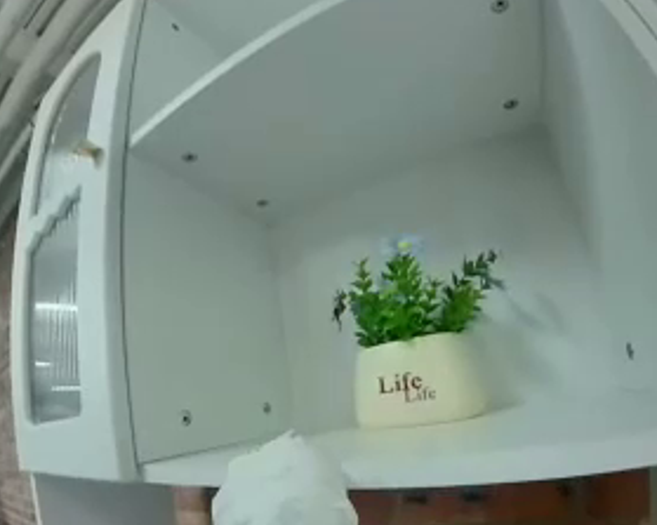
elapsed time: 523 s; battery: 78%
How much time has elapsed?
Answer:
523 seconds
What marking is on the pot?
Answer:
The pot has the word "Life" printed on it twice.
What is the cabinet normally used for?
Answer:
Storing or displaying things
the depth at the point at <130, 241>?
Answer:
Depth: 30.7 centimeters.
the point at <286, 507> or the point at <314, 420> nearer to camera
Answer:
The point at <286, 507>.
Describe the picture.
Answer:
A cream pot with a green leafy plant stands inside an open white cabinet, with a whitish object at the bottom edge of the view.
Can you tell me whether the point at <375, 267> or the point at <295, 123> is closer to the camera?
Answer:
The point at <295, 123>, I think.
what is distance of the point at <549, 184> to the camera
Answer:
The camera is 37.8 centimeters from the point at <549, 184>.
